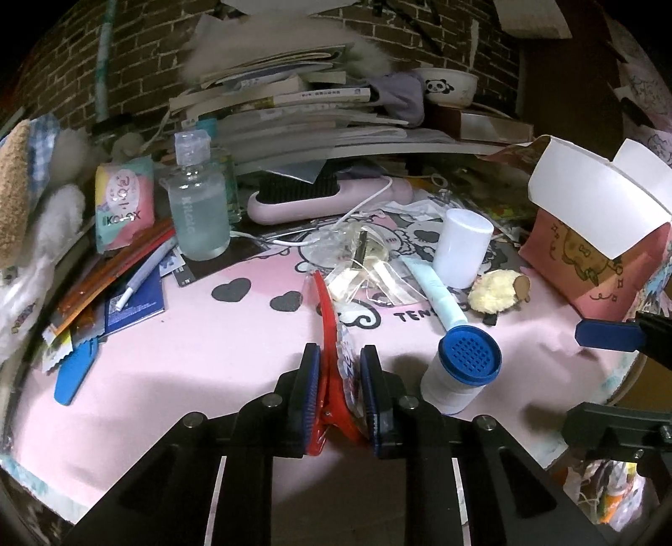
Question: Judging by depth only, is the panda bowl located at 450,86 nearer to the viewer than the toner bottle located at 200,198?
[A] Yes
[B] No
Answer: B

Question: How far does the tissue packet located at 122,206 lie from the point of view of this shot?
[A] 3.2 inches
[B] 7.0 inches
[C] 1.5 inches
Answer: B

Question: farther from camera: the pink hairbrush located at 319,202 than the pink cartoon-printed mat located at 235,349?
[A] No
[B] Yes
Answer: B

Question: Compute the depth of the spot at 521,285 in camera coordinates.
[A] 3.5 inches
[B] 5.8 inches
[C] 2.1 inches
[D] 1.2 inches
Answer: B

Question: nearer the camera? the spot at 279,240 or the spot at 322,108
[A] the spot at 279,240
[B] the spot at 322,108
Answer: A

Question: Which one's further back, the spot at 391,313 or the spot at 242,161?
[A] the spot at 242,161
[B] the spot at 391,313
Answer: A

